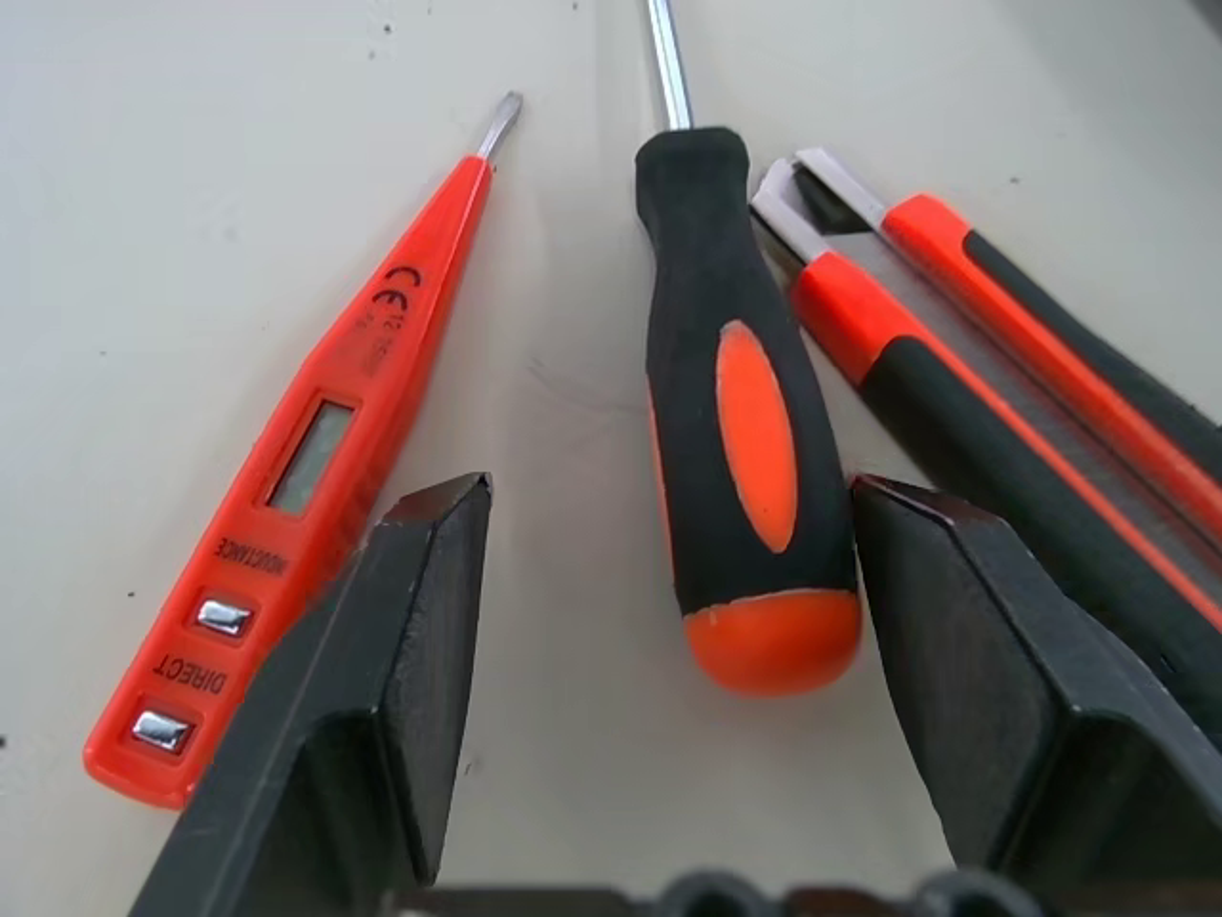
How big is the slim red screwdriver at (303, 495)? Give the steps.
Real size ≈ 10.9 cm
Opposite edges: (130, 796), (492, 171)
Size in pixels = √((492 − 130)² + (796 − 171)²) = 722 px
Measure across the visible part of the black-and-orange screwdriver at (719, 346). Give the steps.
Real size ≈ 2.1 cm
Opposite edges: (648, 357), (799, 334)
Size in pixels = √((799 − 648)² + (357 − 334)²) = 153 px
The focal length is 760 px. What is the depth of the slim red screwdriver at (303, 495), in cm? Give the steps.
Depth = focal length × real size ÷ size in pixels = 760 × 10.9 ÷ 722 = 11.5 cm
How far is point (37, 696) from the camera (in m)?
0.099
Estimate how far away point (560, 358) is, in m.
0.122
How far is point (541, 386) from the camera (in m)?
0.119
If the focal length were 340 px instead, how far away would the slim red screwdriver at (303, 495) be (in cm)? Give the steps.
Depth = focal length × real size ÷ size in pixels = 340 × 10.9 ÷ 722 = 5.1 cm
